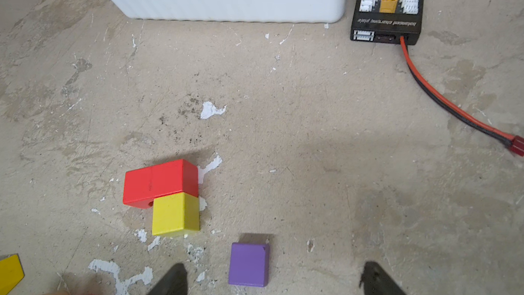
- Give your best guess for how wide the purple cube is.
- 1.3 inches.
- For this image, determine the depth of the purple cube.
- 8.2 inches.
